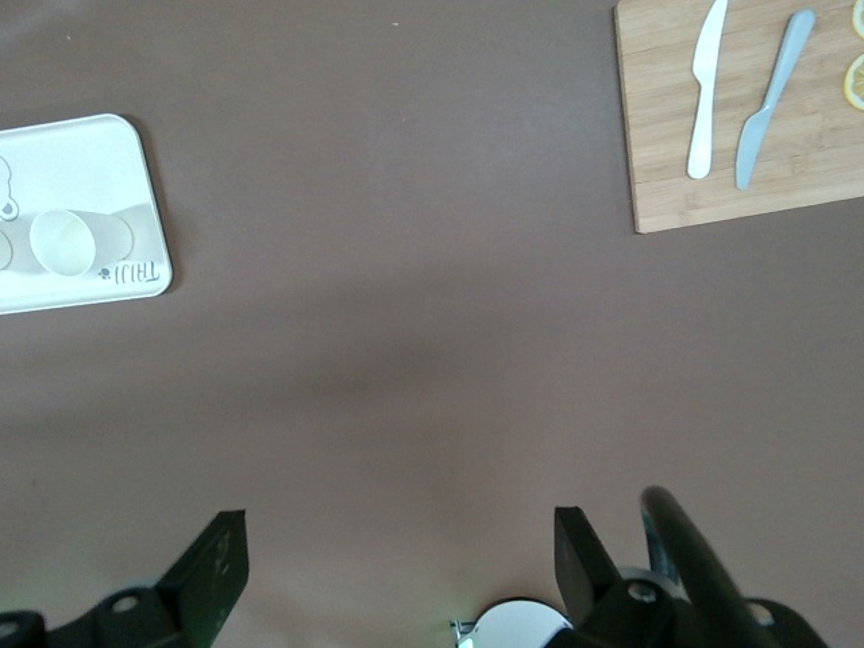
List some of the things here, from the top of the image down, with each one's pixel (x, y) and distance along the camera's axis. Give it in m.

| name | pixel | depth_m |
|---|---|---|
| light blue knife | [801, 24] | 0.514 |
| white knife | [706, 50] | 0.530 |
| wooden cutting board | [813, 151] | 0.545 |
| white tray | [96, 164] | 0.633 |
| white cup | [66, 243] | 0.603 |

